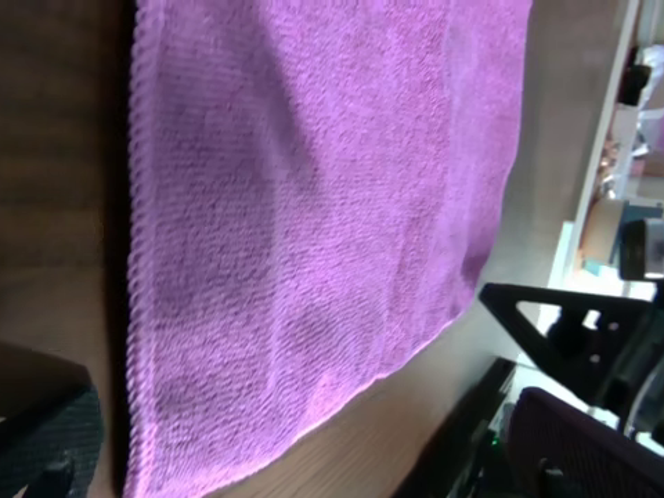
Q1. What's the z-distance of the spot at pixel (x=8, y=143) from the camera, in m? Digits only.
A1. 0.068

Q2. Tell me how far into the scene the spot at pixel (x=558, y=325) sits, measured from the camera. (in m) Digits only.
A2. 0.311

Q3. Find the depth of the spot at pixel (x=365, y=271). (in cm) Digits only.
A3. 18.6

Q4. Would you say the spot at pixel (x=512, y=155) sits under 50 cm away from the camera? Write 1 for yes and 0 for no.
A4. 1

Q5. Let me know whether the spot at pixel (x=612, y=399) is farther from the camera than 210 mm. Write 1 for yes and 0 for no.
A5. 1

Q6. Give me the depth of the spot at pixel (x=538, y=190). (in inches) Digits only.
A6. 20.7

